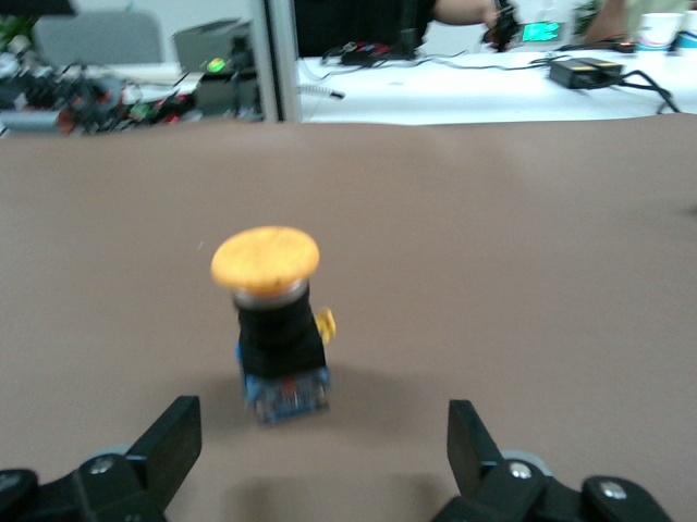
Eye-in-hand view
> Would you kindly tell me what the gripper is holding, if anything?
The gripper isn't holding anything; its two black fingers are open.
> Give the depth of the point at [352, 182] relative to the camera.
15.1 inches
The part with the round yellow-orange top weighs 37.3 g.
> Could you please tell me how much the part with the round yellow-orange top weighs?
It weighs 37.3 g.
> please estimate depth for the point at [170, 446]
4.9 inches
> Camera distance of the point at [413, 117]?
23.7 inches
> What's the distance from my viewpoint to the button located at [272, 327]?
6.3 inches
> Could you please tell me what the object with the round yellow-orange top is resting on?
The brown surface
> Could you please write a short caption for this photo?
A push-button part with a round yellow-orange top stands on a brown surface in front of a robot gripper.
